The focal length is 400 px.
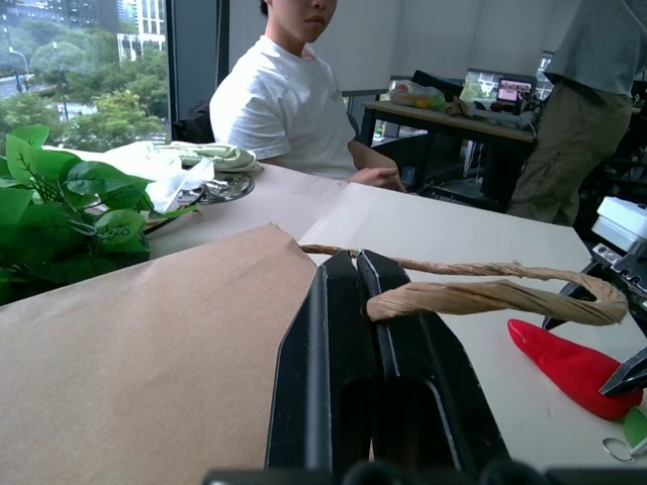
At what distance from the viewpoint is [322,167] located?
0.963m

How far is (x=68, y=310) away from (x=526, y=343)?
330 mm

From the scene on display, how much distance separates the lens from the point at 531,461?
9.76 inches

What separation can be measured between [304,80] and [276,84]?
6.8cm

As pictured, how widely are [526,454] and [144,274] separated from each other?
0.259 m

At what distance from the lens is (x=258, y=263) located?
0.225m

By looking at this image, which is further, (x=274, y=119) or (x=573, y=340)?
(x=274, y=119)

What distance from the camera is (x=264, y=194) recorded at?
628 millimetres

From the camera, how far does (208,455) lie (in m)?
0.140

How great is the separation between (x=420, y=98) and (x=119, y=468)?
1.383 meters

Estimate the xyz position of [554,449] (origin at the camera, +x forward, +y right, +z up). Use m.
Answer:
(0.259, 0.148, -0.133)

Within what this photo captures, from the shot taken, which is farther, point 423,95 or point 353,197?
point 423,95

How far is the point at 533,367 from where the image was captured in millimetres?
324

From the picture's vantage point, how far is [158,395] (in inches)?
6.24

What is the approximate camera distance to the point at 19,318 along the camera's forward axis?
0.186m

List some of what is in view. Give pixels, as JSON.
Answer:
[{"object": "cord handle", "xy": [484, 294]}]

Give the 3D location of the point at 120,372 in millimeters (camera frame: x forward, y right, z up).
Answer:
(167, -88, -54)

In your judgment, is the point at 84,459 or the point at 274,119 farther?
the point at 274,119
